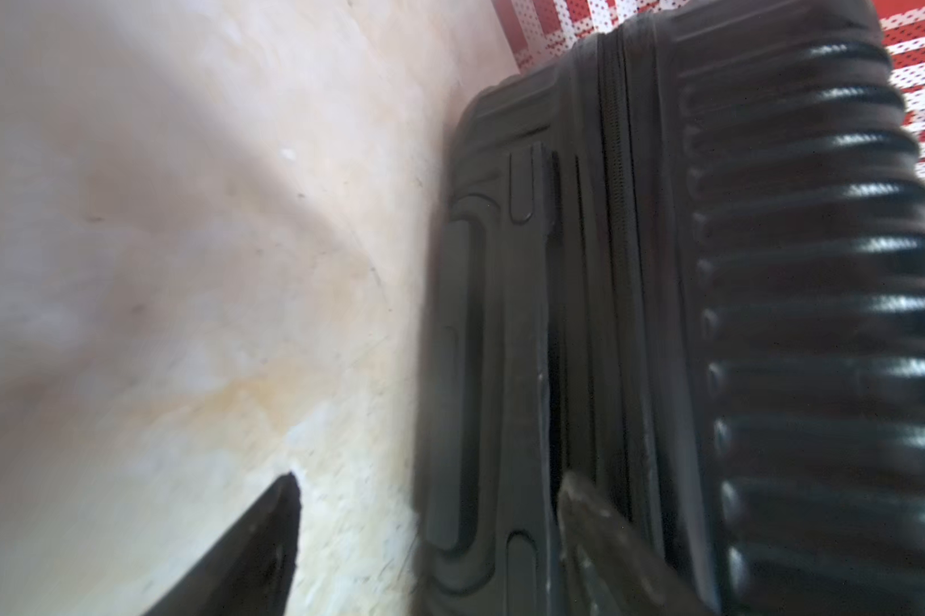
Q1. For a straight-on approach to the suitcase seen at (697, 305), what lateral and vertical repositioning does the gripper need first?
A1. Right: 10.8 centimeters; up: 0.9 centimeters

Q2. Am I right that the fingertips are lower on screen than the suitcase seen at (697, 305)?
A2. Yes

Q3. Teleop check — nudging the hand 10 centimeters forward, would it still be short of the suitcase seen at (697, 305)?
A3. No

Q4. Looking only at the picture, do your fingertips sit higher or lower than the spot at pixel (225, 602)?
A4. Higher

